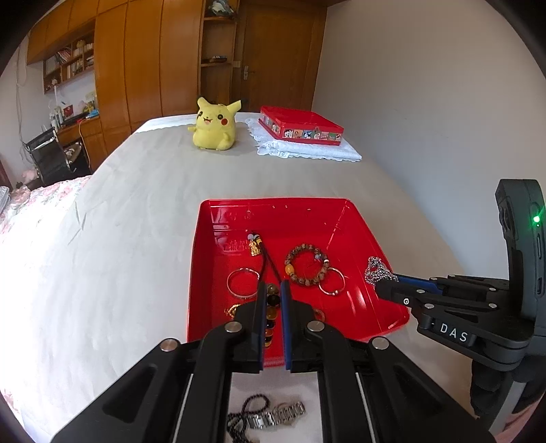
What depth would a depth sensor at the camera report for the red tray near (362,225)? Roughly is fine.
About 0.31 meters.

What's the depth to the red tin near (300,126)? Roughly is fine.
About 0.60 meters.

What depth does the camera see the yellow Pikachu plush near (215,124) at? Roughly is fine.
About 0.51 meters.

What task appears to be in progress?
Sorting jewellery into a tray

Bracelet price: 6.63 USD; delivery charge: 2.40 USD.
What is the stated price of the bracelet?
The stated price of the bracelet is 6.63 USD.

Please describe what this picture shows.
A black robotic gripper is positioned over a covered table bearing a red tray of bracelets and other jewellery, with a yellow plush toy and a red box behind it and wooden cabinets in the background.

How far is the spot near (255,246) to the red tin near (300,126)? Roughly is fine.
About 0.45 meters.

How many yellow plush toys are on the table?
One plush toy

